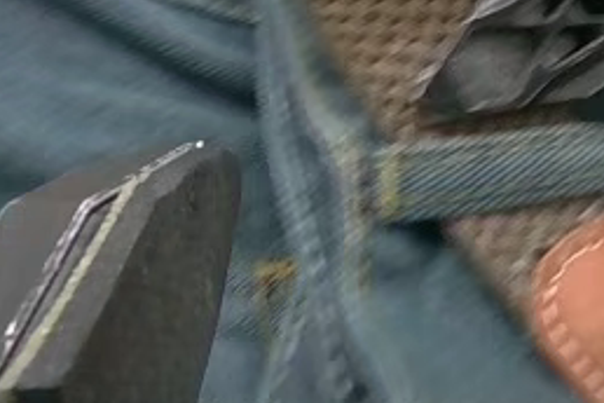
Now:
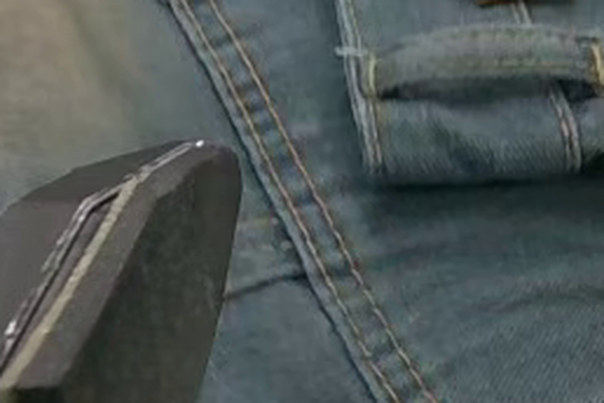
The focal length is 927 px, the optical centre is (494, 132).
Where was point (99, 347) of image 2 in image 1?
on the gripper
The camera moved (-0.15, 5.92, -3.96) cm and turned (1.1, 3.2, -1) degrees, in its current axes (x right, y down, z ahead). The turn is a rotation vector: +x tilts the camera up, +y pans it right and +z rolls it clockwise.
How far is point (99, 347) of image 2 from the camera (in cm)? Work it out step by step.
Match in image 1: it moves with the camera, so can't triangulate
Depth by eye ≈ 6.3 cm
